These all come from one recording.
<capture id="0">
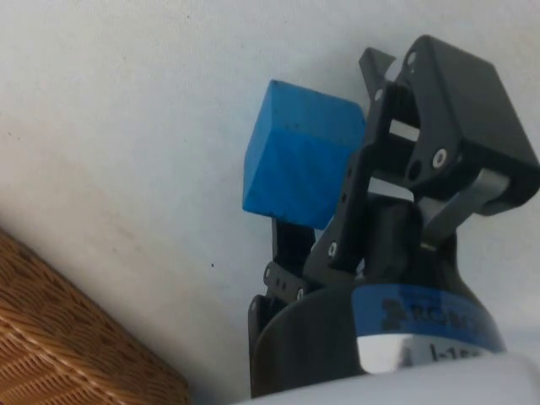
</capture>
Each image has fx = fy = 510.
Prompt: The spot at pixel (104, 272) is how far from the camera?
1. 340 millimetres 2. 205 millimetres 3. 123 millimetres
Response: 1

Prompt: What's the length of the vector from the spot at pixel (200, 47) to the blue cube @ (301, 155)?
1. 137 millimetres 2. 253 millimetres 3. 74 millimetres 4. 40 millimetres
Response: 3

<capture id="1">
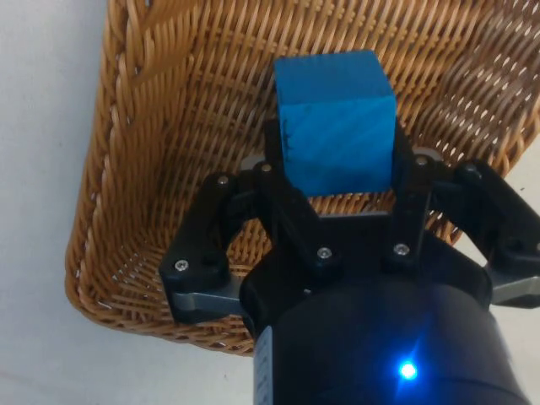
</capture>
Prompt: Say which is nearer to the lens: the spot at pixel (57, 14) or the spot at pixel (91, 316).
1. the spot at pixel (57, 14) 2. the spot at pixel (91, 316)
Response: 1

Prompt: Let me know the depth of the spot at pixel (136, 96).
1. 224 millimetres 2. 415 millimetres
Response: 1

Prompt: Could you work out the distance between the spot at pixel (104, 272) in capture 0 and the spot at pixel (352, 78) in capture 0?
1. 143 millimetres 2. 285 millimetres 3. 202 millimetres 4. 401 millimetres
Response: 3

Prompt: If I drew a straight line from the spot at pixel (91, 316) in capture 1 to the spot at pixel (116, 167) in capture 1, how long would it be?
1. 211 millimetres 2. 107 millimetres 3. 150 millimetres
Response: 2

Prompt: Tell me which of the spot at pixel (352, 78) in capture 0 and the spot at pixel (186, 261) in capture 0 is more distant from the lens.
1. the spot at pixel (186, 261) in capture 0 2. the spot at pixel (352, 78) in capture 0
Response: 1

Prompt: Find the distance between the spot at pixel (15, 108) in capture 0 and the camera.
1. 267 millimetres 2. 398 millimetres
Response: 1

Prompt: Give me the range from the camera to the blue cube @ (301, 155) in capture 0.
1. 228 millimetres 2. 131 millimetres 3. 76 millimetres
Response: 1

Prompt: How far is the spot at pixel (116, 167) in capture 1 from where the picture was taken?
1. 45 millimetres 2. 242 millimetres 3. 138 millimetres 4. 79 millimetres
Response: 2

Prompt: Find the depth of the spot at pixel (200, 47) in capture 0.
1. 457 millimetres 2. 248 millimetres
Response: 2

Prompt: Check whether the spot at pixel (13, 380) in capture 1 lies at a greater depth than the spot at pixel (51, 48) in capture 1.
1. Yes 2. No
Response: 1

